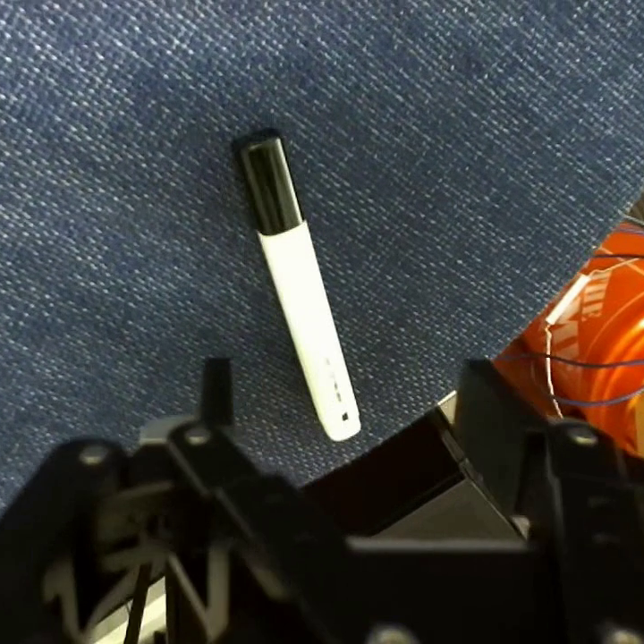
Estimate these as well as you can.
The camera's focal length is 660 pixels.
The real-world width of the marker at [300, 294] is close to 2 centimetres.
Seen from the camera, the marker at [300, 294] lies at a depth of 26 centimetres.
